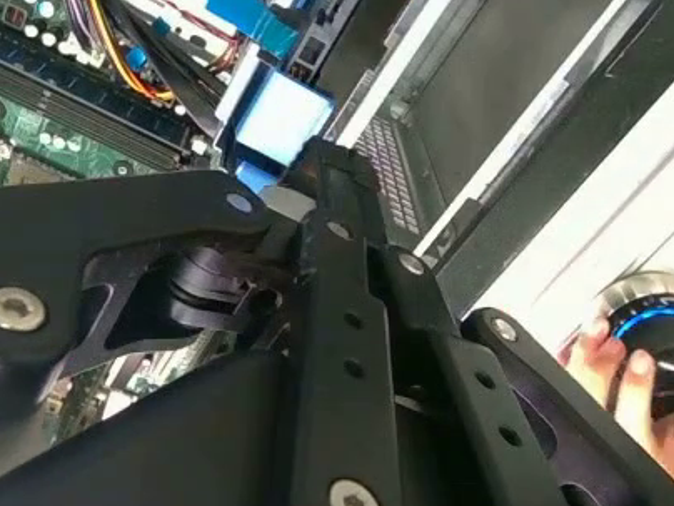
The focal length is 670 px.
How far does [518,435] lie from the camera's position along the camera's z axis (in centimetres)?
8.9

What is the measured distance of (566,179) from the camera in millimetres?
203

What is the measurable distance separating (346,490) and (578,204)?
15.03 inches

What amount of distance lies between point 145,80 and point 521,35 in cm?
17.0

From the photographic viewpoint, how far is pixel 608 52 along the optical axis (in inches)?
7.33

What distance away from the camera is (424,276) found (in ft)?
0.41

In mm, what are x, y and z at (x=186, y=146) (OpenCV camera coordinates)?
(-79, -56, 339)

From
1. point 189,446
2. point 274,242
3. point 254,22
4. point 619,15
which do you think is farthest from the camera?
point 619,15

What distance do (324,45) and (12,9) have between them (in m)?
0.20

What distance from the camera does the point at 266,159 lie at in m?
0.21

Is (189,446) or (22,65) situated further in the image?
(22,65)

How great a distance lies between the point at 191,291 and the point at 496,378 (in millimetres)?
49

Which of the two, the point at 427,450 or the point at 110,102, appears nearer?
the point at 427,450

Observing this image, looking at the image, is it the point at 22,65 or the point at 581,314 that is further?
the point at 581,314

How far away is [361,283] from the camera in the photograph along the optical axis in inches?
4.07

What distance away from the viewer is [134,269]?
0.09m

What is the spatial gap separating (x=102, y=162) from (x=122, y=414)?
321 millimetres

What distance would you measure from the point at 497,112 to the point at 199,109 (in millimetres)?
124

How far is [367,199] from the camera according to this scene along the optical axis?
0.14 meters

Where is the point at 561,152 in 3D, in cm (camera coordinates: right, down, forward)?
(6.5, -2.9, 19.8)

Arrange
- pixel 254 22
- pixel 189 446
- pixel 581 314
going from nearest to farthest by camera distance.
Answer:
pixel 189 446 < pixel 254 22 < pixel 581 314

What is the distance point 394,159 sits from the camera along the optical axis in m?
0.31

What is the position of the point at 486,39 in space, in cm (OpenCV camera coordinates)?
(6.9, -9.9, 30.7)
